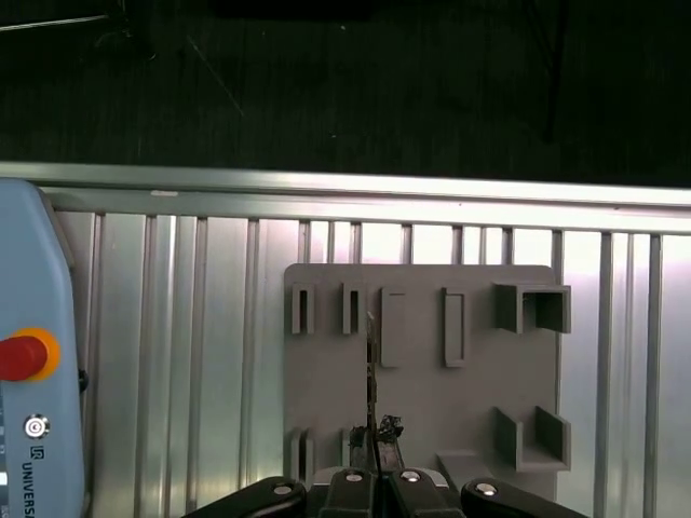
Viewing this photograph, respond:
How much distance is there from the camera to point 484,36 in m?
1.11

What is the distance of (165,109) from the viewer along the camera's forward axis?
3.589 feet

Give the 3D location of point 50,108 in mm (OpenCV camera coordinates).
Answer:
(-764, -402, 1095)

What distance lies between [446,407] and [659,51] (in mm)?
1285

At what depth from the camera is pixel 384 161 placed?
109.7 centimetres

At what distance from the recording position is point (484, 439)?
12.66 inches

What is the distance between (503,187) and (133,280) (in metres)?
0.29

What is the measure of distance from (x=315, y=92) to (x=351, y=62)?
122mm

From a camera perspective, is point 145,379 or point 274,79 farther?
point 274,79

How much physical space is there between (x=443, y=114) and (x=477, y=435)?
947 millimetres

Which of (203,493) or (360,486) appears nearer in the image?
(360,486)

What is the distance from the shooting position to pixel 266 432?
1.065 ft

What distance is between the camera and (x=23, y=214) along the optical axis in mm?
290

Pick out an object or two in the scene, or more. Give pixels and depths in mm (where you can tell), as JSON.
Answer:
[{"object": "ram", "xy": [371, 373]}, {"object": "red button", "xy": [23, 356], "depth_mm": 270}, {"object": "plate", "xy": [421, 410], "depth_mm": 321}]

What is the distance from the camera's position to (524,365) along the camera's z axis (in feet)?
1.06

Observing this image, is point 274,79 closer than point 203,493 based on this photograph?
No

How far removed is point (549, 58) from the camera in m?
1.03

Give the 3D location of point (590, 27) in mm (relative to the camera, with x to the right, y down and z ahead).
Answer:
(647, -624, 1118)
